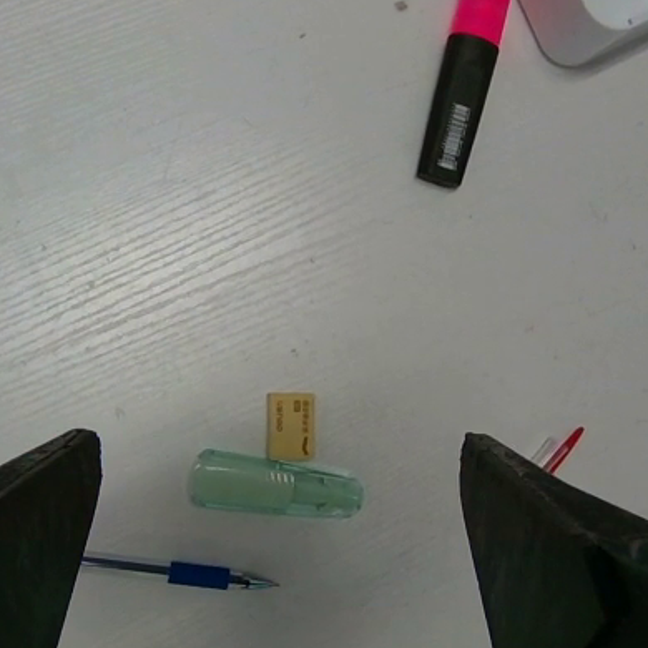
The tan eraser width?
Answer:
approximately 0.9 in
In the real world, how long is the tan eraser?
Answer:
approximately 1.3 in
Tell me the distance from the viewpoint to the tan eraser.
Answer:
approximately 12.4 in
